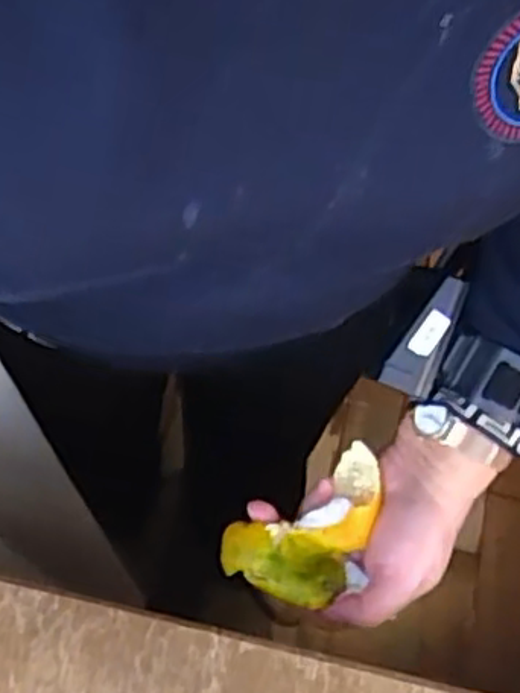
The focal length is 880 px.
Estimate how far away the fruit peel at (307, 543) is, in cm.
51.2
